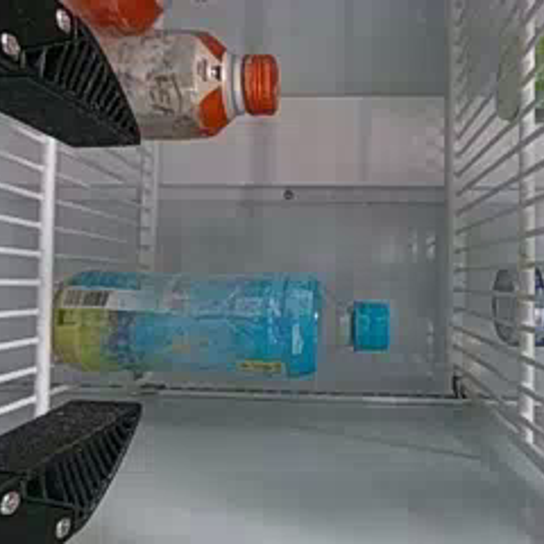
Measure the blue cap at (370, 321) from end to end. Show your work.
Real size ≈ 2.9 cm
Edge pixels: (370, 302), (370, 350)
Apparent size = 350 − 302 = 48 px
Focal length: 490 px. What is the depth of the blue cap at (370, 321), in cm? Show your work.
Depth = focal length × real size / apparent size = 490 × 2.9 / 48 = 29.6 cm
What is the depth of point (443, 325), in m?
0.452
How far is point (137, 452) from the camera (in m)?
0.290
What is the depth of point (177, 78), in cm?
29.2
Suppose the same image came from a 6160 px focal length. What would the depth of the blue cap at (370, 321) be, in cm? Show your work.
Depth = focal length × real size / apparent size = 6160 × 2.9 / 48 = 372.2 cm
